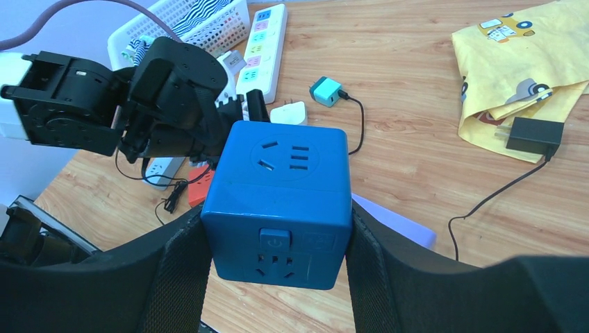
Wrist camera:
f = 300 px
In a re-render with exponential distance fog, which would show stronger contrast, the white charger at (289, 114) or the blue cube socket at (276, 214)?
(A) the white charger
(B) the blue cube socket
(B)

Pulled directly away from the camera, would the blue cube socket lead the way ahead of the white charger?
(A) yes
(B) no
(B)

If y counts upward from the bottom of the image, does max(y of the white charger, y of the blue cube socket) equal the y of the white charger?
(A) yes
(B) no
(A)

